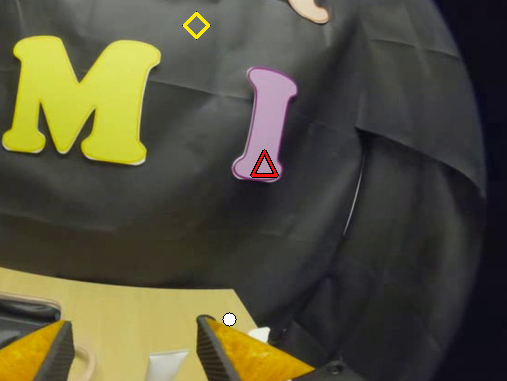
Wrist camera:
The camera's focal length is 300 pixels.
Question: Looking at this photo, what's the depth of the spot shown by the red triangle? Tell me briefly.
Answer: Roughly 796 millimeters from the viewpoint.

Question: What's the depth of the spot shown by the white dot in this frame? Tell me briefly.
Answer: Looks like 744 millimeters.

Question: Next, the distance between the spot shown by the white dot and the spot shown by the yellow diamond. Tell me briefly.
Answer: Around 869 millimeters, point to point.

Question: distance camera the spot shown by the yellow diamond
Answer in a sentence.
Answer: It's about 670 millimeters away.

